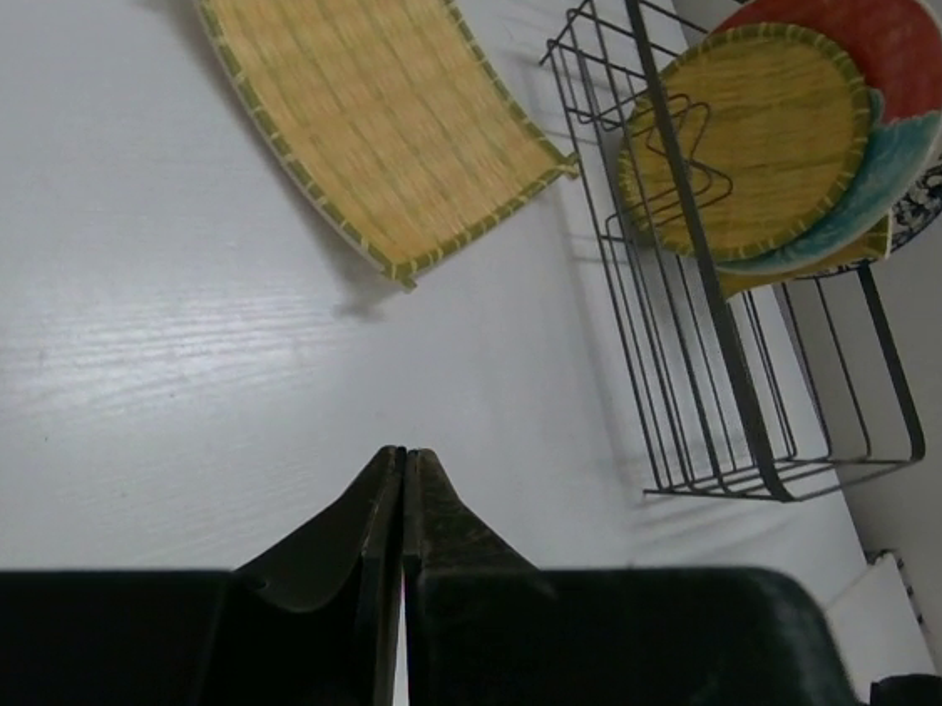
Q: Are my fingertips within 69 cm of the yellow woven square plate @ x=363, y=77? Format: JSON
A: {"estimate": true}
